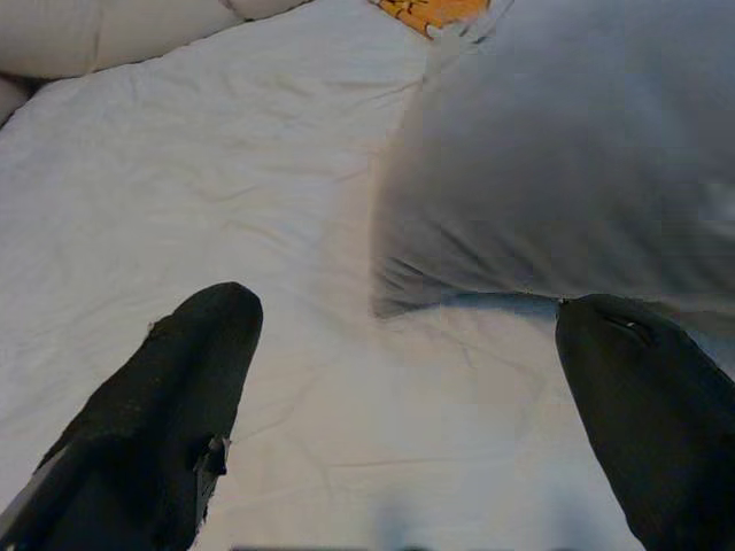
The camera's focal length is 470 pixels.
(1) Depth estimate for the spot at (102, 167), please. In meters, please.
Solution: 0.603 m.
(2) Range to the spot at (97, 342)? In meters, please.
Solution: 0.367 m.
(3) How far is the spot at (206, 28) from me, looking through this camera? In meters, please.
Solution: 0.920 m.
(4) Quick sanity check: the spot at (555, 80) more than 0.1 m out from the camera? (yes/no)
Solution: Yes.
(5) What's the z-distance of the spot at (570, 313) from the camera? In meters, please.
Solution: 0.096 m.
